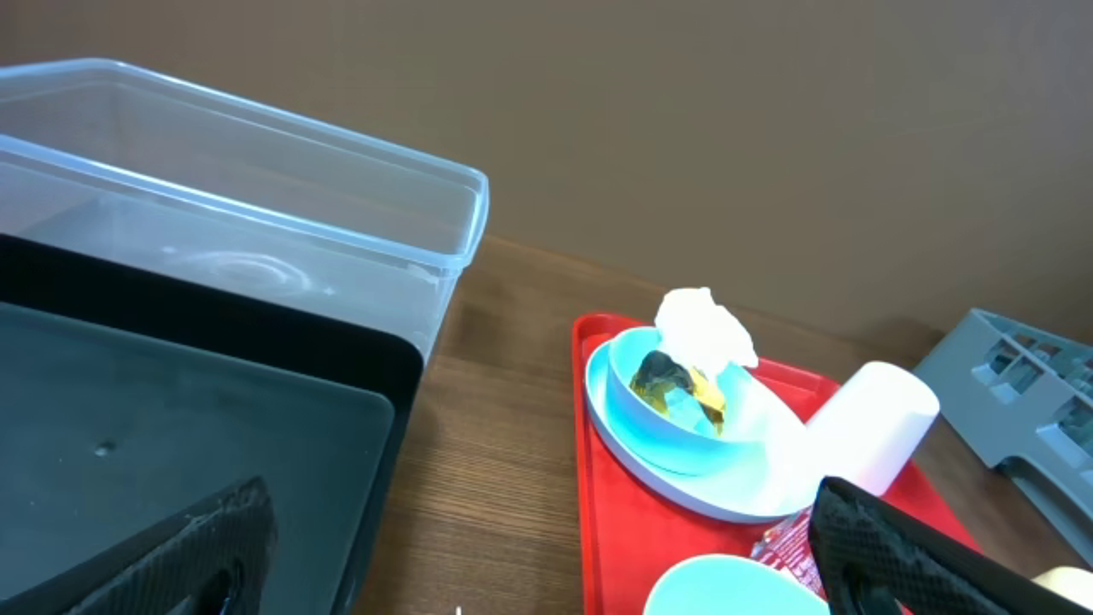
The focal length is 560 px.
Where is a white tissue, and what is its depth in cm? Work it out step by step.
Pixel: (704, 333)
Endpoints: (665, 298), (726, 364)
Apparent size = √((726 − 665)² + (364 − 298)²) = 90 px
Actual size ≈ 6.7 cm
Depth = focal length × actual size / apparent size = 560 × 6.7 / 90 = 41.7 cm
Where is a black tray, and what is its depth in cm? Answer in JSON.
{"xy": [183, 386], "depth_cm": 30.1}
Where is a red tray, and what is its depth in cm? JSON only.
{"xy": [627, 515], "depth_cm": 32.9}
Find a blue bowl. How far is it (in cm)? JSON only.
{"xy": [689, 451], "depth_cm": 34.2}
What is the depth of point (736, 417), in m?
0.391
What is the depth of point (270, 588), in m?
0.229
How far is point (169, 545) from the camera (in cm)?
7.0
